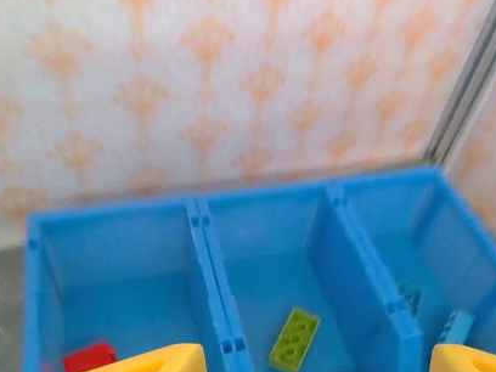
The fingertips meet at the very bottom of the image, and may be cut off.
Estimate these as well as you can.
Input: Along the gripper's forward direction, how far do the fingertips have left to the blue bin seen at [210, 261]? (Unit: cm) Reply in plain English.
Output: The along-axis distance from the fingertips to the blue bin seen at [210, 261] works out to 29.8 cm.
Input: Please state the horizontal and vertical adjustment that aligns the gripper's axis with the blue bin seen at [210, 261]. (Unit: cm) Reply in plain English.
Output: The in-plane displacement from the gripper axis to the blue bin seen at [210, 261] amounts to 9.9 cm left and 18.1 cm down.
